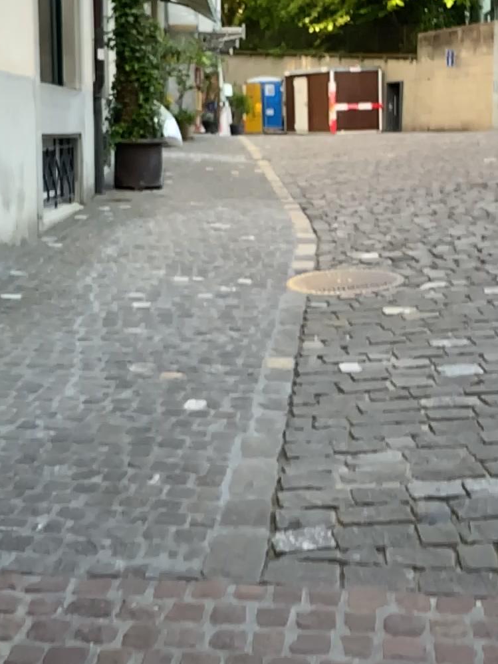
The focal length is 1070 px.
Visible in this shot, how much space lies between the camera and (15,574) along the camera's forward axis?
2.92 meters

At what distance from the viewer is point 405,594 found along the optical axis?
2.80 metres

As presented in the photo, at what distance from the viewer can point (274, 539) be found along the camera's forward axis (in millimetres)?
3106

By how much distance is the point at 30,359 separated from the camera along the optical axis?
15.5 feet

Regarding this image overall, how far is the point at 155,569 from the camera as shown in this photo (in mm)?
2941

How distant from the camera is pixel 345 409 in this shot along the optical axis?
162 inches

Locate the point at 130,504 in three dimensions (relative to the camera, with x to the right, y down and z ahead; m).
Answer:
(-0.36, 0.52, 3.34)

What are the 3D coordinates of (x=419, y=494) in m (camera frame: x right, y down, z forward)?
(0.53, 0.50, 3.38)

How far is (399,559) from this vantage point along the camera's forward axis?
2.98 meters

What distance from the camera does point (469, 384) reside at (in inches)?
171

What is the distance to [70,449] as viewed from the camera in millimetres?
3760
